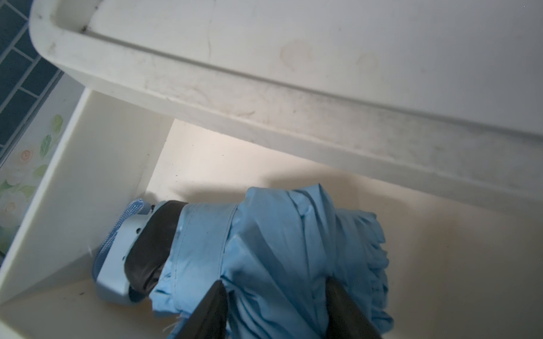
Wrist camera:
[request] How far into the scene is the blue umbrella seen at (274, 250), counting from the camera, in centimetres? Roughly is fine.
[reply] The camera is 9 cm from the blue umbrella seen at (274, 250).
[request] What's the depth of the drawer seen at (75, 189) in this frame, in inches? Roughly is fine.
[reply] Approximately 5 in.
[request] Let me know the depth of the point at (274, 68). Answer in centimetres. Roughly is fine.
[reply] It's about 9 cm away.
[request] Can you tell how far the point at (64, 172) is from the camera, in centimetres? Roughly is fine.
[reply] Approximately 11 cm.
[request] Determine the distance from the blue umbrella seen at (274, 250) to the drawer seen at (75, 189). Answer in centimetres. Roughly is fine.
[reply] Best guess: 12 cm.
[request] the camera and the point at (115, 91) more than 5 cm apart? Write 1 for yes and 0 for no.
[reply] 1
